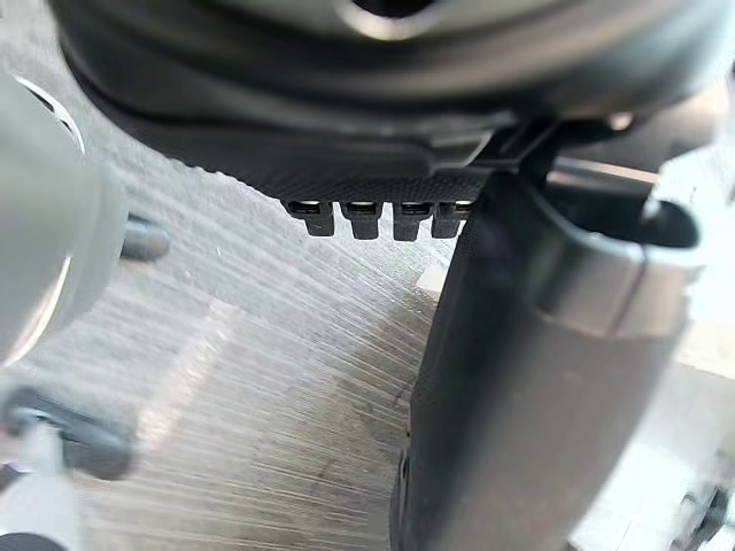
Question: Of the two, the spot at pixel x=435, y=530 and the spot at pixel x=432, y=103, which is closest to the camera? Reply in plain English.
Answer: That would be the spot at pixel x=432, y=103.

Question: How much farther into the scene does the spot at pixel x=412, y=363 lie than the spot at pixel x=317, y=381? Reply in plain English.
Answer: About 106 mm.

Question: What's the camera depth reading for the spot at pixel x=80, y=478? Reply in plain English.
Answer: Approximately 518 mm.

